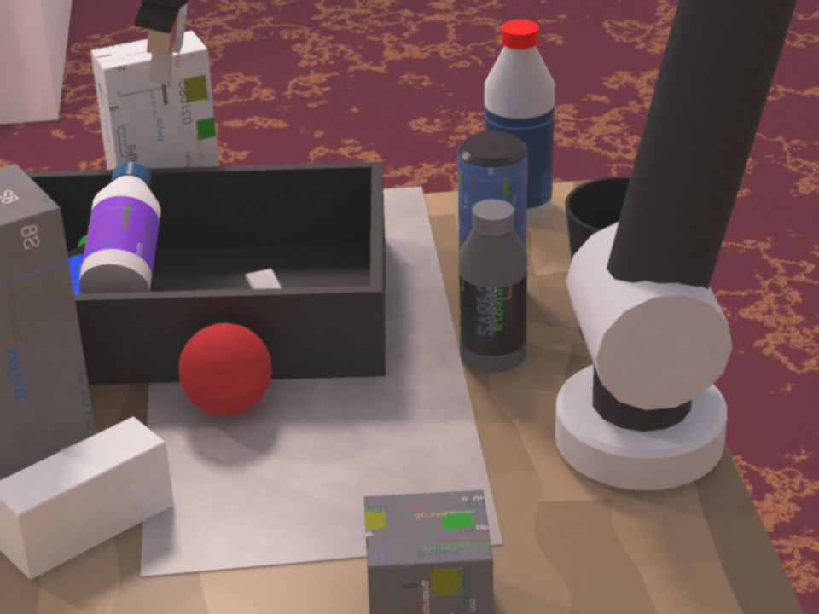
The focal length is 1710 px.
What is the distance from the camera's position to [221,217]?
1417 millimetres

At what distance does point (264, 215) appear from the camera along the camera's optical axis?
1.417m

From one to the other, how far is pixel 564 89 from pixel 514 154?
1989 mm

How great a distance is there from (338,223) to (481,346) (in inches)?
8.61

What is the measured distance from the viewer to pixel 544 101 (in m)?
1.404

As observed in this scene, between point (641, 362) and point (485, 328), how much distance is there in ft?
0.588

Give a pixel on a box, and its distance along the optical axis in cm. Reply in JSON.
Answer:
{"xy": [428, 553], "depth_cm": 100.1}

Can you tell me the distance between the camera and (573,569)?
3.575 feet

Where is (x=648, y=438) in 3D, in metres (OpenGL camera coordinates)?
(0.161, -0.088, -1.145)

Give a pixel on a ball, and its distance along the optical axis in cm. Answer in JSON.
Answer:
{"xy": [224, 369], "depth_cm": 119.4}

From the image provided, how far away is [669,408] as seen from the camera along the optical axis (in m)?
1.145

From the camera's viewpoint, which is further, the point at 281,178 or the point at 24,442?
the point at 281,178

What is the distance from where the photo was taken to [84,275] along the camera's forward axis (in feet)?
4.119

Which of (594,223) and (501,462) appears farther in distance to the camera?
(594,223)

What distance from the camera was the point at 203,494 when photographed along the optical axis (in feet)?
3.811

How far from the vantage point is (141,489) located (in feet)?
3.690

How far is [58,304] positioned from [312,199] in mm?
325

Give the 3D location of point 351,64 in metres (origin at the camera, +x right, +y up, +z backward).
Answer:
(-0.115, 0.477, -3.355)

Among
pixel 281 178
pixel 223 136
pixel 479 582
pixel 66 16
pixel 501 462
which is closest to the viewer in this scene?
pixel 479 582
